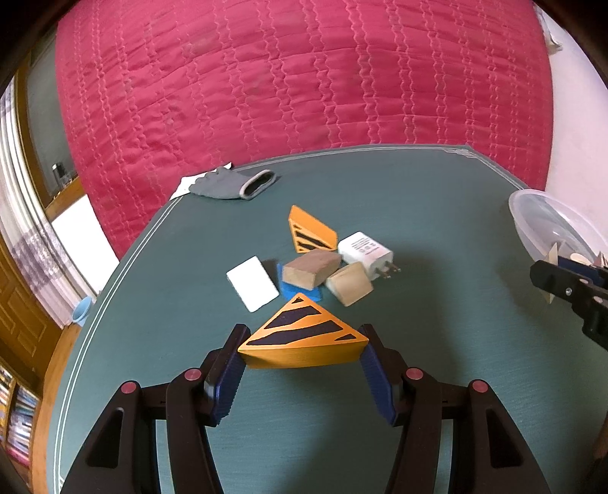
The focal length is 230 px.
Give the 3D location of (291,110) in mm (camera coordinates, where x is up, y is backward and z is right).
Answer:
(362, -452, -32)

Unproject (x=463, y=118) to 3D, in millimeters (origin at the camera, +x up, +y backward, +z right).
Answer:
(403, -430, 426)

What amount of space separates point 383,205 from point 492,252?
15.1 centimetres

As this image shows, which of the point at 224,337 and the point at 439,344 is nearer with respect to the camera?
the point at 439,344

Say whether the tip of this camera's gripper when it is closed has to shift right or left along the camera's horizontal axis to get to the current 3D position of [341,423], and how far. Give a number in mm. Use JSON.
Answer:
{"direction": "right", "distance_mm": 22}

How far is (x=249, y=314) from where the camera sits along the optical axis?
19.5 cm

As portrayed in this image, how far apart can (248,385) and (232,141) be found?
534 millimetres

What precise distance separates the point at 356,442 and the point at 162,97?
71.7 cm

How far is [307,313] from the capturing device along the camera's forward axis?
0.337 ft

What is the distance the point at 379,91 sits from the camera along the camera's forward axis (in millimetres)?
417

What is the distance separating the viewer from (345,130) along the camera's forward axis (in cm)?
48.4

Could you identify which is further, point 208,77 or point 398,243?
point 208,77

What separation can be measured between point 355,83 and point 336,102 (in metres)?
0.07

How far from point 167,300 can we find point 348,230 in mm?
219

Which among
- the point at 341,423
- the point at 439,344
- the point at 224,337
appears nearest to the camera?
the point at 341,423

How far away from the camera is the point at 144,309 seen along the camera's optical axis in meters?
0.22

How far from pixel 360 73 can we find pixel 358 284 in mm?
506

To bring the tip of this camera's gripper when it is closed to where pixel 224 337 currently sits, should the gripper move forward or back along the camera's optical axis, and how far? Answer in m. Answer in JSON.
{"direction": "forward", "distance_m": 0.050}

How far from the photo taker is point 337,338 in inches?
3.72

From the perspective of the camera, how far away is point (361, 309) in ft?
0.59

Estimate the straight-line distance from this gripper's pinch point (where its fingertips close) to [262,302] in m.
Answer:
0.08

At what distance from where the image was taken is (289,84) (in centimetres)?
41.1

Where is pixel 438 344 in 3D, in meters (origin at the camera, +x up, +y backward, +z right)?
(-0.056, -0.144, 0.097)

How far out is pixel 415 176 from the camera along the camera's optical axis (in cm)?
34.4

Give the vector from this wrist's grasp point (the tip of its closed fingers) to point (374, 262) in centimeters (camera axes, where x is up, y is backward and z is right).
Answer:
(3.9, -5.6, 5.7)

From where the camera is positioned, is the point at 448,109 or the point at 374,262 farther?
the point at 448,109

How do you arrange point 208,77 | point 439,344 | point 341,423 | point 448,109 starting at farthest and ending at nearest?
point 448,109
point 208,77
point 439,344
point 341,423
